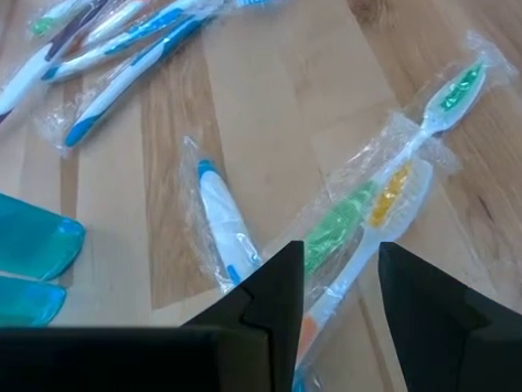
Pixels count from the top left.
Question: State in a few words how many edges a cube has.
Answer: Twelve edges.

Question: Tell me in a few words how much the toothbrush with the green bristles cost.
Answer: Can't tell from the photo.

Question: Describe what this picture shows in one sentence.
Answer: A black gripper is held over a wooden surface with several plastic-wrapped toothbrushes on it and two translucent teal objects at the left edge.

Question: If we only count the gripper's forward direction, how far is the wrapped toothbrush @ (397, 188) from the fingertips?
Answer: ~4.1 centimetres

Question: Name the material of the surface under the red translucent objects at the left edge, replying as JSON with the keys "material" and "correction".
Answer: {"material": "wood, by the look of it", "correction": "The translucent objects at the left edge are teal, not red."}

